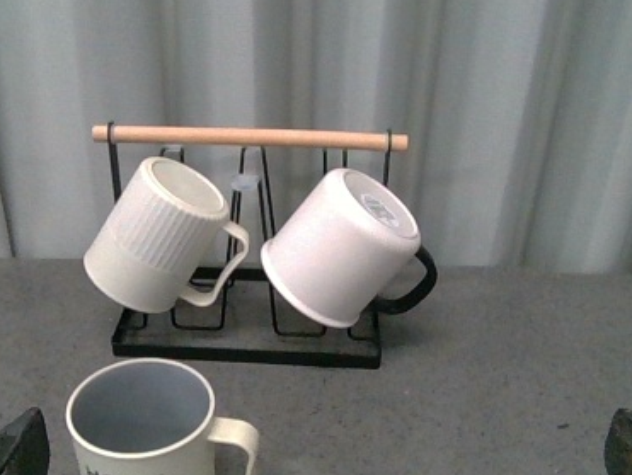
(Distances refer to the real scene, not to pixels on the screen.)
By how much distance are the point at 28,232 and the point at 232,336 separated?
27.6 centimetres

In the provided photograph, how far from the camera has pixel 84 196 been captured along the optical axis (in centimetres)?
66.9

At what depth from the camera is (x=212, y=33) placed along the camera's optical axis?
0.615 metres

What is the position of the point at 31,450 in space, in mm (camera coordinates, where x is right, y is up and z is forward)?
(-39, -29, 88)

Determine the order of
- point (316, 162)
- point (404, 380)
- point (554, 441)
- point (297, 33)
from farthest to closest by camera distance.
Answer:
point (297, 33) → point (316, 162) → point (404, 380) → point (554, 441)

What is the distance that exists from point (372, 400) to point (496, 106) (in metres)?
0.311

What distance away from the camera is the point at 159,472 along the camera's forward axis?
0.349 meters

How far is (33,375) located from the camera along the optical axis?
1.741 feet

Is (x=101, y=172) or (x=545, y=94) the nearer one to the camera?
(x=101, y=172)

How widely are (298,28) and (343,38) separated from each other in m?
0.045

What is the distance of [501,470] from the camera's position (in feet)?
1.540

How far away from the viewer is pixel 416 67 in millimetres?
669

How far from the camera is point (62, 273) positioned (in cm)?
67.5

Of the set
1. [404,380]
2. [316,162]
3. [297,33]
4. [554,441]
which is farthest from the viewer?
[297,33]

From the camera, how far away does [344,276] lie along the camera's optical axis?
0.491 m

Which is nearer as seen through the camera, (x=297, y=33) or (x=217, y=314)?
(x=217, y=314)

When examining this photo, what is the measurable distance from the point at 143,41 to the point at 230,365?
11.96 inches

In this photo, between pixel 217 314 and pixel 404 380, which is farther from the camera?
pixel 217 314

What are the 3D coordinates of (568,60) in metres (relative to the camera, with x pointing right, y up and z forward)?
(0.238, 0.168, 0.675)

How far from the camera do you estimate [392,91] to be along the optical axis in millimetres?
654

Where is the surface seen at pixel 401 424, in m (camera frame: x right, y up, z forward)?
(0.063, -0.140, 0.505)

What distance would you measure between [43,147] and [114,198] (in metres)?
0.156

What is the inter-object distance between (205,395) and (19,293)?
1.080 ft
